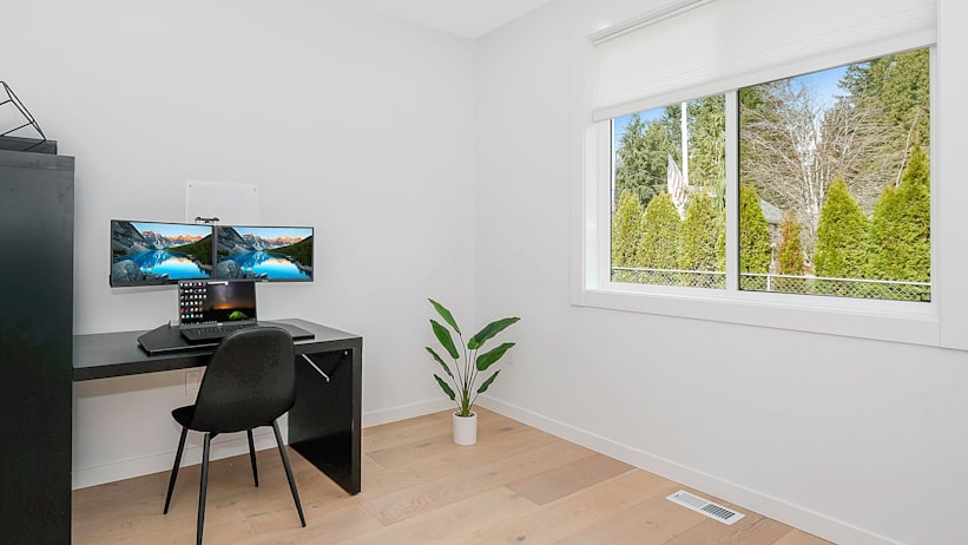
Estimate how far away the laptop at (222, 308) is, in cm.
274.8
